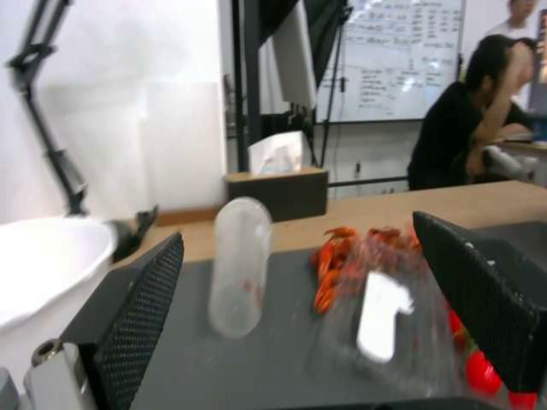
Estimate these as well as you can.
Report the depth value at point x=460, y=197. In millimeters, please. Roughly 726 mm
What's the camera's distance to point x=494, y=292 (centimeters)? Roughly 7.6 cm
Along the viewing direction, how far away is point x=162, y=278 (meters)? Roughly 0.100 m
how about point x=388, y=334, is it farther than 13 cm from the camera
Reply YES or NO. YES
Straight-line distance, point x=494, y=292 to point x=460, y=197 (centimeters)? Roughly 78.4 cm
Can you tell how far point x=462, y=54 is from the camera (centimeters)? Roughly 275.2 cm
